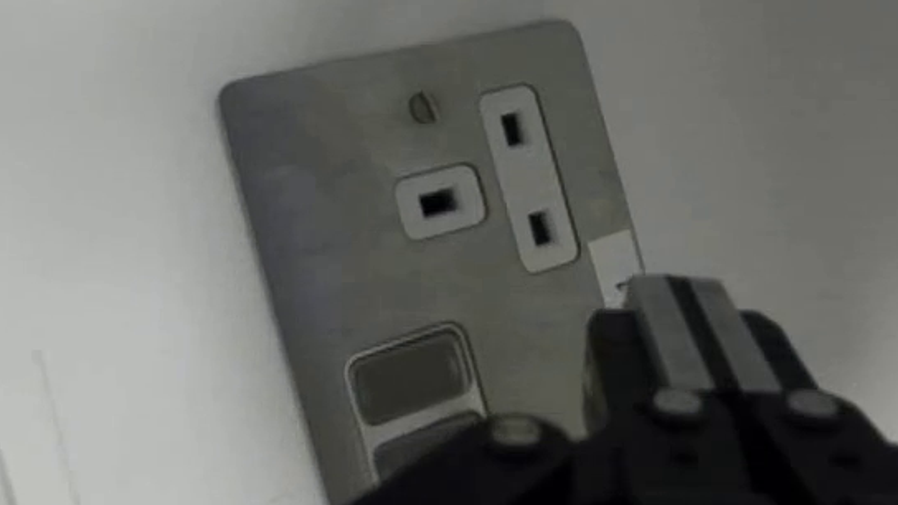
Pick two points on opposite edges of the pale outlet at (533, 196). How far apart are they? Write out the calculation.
Real size ≈ 4.0 cm
Opposite edges: (504, 88), (553, 268)
Size in pixels = √((553 − 504)² + (268 − 88)²) = 187 px
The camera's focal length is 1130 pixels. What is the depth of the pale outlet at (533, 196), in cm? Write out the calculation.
Depth = focal length × real size ÷ size in pixels = 1130 × 4.0 ÷ 187 = 24.2 cm
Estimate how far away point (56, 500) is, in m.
0.194
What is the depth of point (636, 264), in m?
0.253
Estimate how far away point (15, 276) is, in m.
0.196
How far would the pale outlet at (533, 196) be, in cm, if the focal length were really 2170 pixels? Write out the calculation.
Depth = focal length × real size ÷ size in pixels = 2170 × 4.0 ÷ 187 = 46.4 cm
